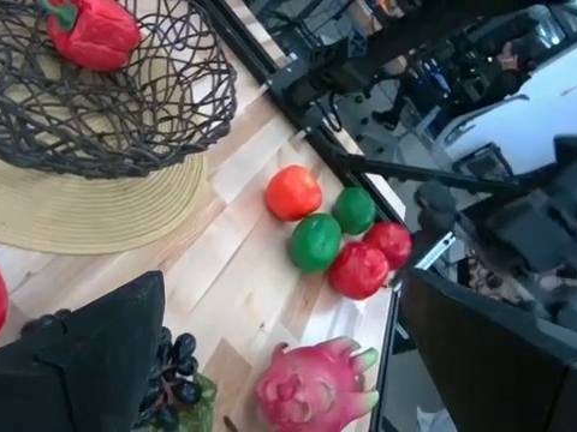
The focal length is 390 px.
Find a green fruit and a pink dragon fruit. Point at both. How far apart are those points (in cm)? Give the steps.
Green fruit: pixel (314, 241), depth ≈ 50.7 cm
Pink dragon fruit: pixel (314, 400), depth ≈ 33.5 cm
Gap across the image ≈ 13.1 cm
Depth gap = 50.7 - 33.5 = 17.2 cm
Distance = √(gap across the image² + depth gap²) = √(13.1² + 17.2²) = 21.6 cm
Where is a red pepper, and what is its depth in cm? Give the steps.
Location: (93, 30)
Opposite edges: (49, 36), (140, 36)
Span in pixels = 140 - 49 = 91 px
Physical span ≈ 8.9 cm
Depth = focal length · physical span / span in pixels = 390 · 8.9 / 91 = 38.1 cm
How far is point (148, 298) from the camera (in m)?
0.091
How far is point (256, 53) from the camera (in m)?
0.745
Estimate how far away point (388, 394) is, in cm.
54.9
